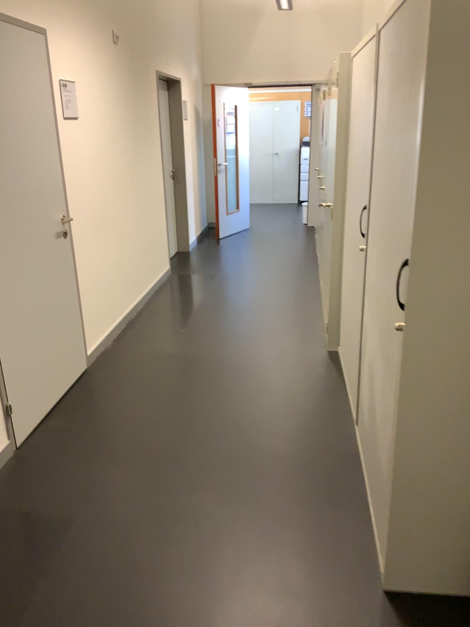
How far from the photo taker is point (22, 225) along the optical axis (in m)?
2.66

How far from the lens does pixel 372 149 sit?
2219mm

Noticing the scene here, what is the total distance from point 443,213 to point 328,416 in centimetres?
170

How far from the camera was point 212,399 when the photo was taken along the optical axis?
3.06 metres

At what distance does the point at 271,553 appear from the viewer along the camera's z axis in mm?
1956

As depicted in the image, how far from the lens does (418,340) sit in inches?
58.7

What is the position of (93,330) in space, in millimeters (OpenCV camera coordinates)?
(-1001, 171, 3699)

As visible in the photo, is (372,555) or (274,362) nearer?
(372,555)

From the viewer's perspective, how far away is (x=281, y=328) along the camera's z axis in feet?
13.3

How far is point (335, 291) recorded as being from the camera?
3.70 metres

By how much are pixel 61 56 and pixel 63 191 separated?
0.78 meters

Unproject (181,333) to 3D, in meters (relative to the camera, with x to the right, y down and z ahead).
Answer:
(-0.41, 0.20, 4.01)

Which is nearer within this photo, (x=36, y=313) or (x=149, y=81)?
(x=36, y=313)

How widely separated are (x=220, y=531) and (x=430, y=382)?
106 cm

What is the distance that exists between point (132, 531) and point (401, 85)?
6.07 feet

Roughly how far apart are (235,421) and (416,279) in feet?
5.34

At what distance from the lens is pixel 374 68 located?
86.3 inches

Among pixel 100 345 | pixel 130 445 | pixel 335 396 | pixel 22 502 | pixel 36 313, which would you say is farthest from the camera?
pixel 100 345

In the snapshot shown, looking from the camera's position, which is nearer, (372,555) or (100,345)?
(372,555)

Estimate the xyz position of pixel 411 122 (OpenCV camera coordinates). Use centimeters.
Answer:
(49, -50, 143)

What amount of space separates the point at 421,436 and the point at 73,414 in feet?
6.54

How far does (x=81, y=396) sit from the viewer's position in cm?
311

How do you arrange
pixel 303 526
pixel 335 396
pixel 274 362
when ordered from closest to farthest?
pixel 303 526
pixel 335 396
pixel 274 362
